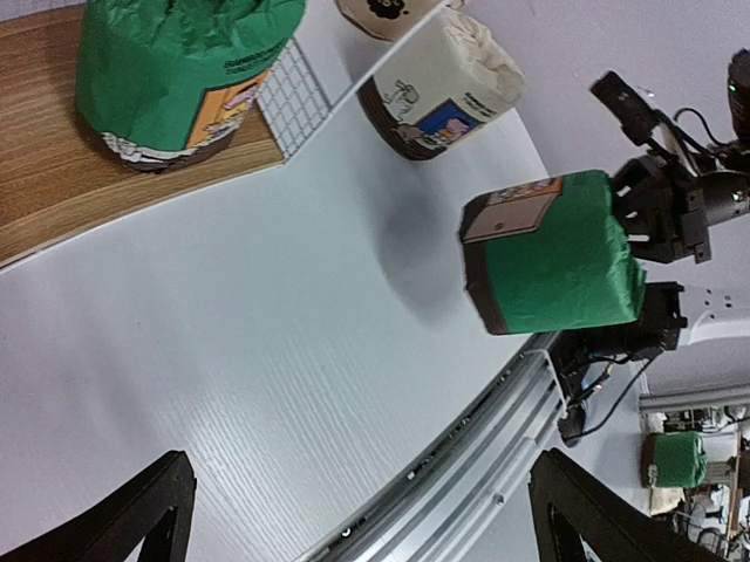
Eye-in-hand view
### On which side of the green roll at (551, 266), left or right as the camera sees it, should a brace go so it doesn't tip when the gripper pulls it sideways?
left

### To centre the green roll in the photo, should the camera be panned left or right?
right

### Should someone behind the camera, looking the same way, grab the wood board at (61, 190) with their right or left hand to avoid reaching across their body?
left

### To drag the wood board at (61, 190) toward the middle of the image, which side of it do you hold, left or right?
right

